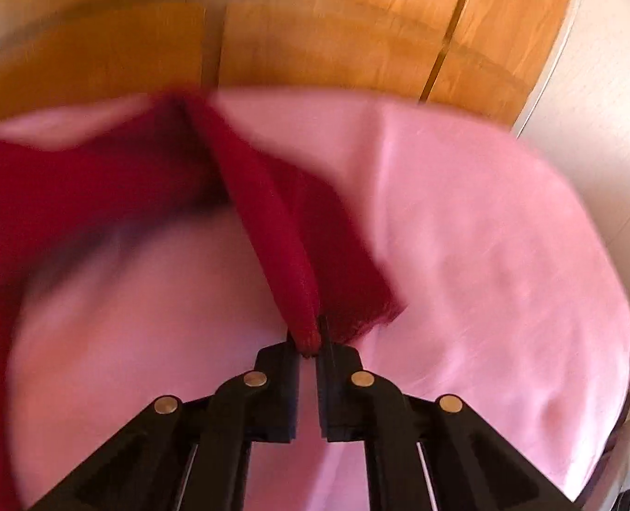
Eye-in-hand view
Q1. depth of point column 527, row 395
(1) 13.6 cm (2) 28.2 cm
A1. 1

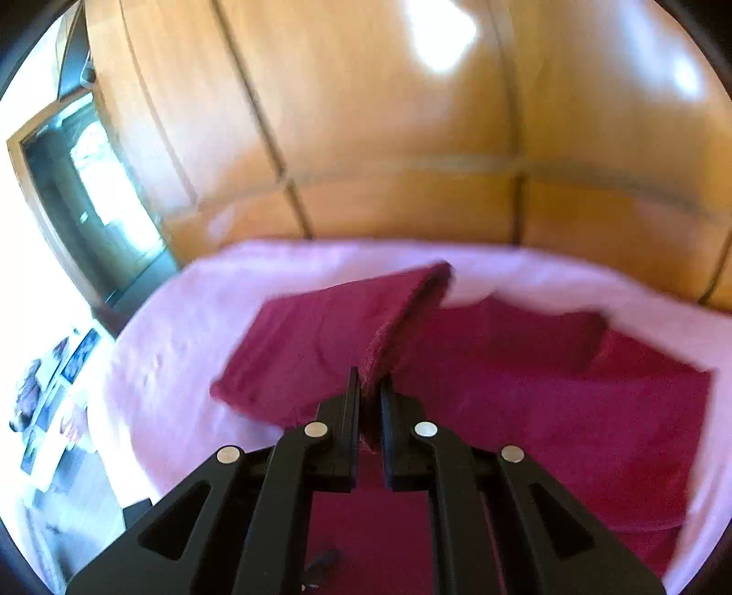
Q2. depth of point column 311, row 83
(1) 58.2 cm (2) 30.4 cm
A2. 2

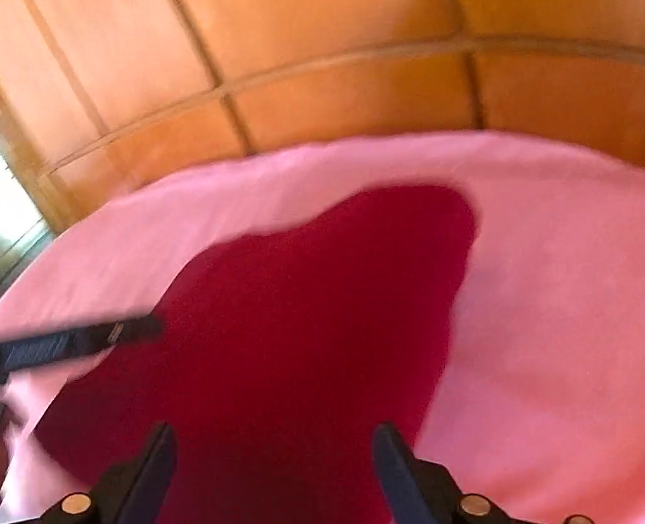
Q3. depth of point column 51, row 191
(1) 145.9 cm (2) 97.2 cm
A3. 2

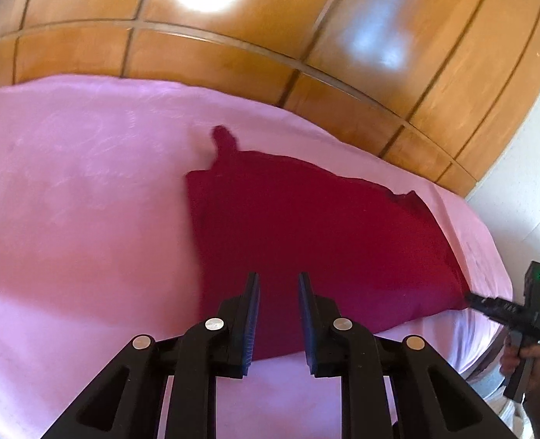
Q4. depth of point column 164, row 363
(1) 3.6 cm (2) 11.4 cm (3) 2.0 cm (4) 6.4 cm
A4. 4

